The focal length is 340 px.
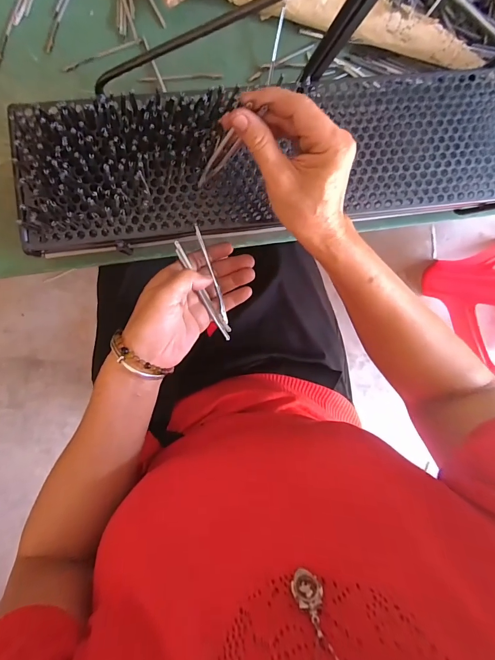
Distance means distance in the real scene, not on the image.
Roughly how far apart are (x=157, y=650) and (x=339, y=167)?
30.8 centimetres

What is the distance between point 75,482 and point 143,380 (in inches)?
4.28

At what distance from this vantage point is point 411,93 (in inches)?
16.34

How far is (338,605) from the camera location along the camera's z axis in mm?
221

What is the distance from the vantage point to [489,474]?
261mm

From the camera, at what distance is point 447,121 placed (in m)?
0.431

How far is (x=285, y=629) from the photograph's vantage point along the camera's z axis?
0.213m

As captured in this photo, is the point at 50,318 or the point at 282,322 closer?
the point at 282,322

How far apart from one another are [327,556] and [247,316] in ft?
0.983

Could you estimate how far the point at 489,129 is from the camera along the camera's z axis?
0.443m

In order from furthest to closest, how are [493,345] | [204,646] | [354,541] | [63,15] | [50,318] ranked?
[493,345] > [50,318] > [63,15] > [354,541] > [204,646]

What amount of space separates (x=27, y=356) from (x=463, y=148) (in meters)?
1.125

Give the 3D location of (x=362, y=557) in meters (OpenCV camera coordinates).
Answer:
(0.065, 0.129, 0.237)

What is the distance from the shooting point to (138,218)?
0.308 metres

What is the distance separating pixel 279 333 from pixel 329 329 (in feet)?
0.240

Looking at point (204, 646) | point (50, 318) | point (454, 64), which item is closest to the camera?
point (204, 646)

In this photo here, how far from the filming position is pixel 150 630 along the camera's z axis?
0.219 meters

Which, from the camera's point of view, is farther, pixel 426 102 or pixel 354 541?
pixel 426 102

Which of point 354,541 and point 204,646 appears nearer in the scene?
point 204,646

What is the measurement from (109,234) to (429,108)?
1.438 ft

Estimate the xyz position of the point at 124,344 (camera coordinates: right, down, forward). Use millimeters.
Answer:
(-108, 7, 286)

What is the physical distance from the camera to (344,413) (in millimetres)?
487

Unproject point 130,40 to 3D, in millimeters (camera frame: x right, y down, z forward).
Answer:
(-144, -358, 344)
